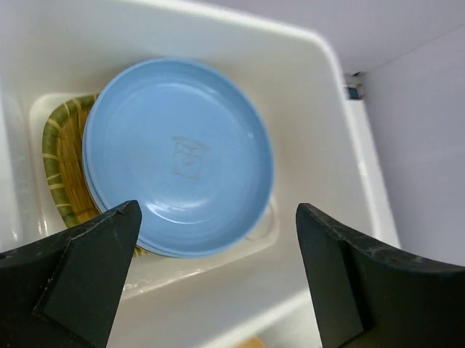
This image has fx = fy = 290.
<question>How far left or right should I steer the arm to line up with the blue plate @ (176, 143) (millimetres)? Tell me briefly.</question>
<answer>Should be 46 mm to the left.</answer>
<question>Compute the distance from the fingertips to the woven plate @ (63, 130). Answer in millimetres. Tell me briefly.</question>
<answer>approx 176 mm</answer>
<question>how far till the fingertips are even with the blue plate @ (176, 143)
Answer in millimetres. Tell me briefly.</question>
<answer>About 125 mm, forward only.</answer>
